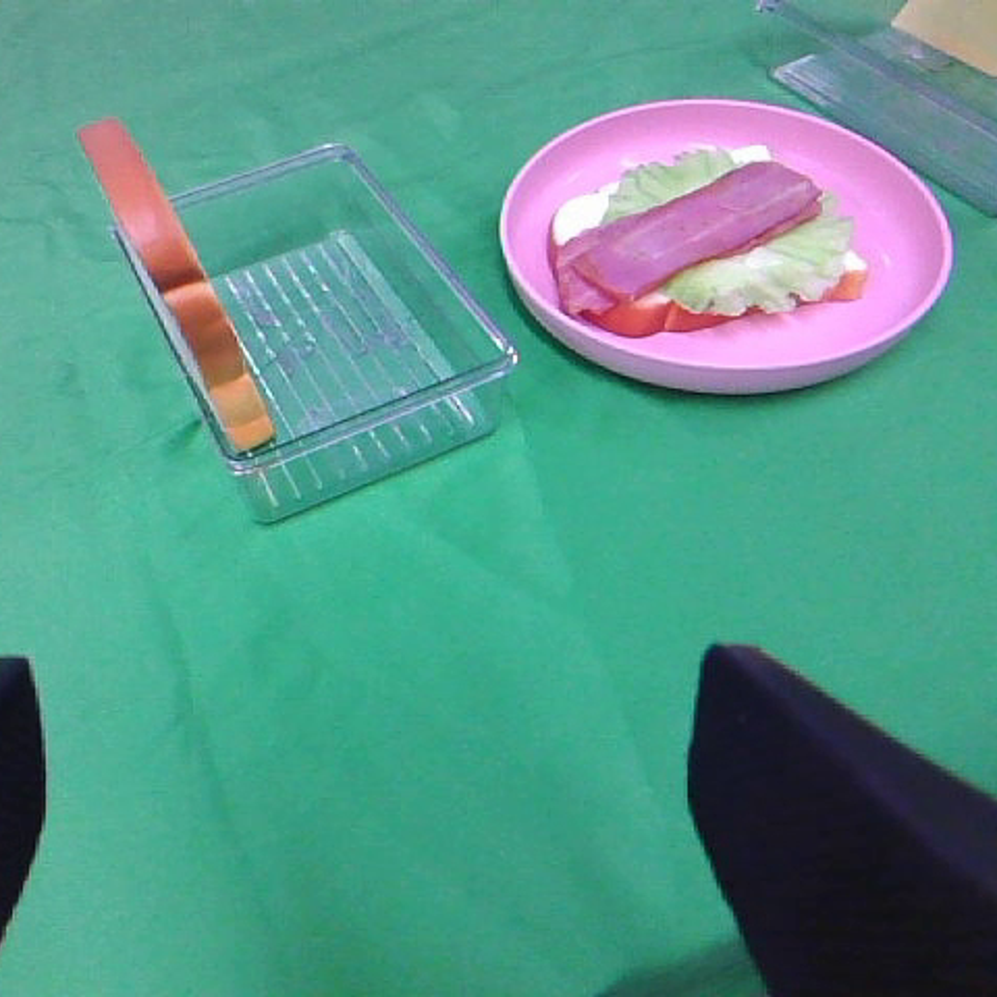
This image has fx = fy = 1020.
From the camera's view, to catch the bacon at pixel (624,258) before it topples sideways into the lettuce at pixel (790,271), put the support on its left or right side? Right.
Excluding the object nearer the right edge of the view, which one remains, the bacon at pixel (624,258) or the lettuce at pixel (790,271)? The bacon.
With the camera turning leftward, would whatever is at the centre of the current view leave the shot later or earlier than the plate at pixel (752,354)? Later.
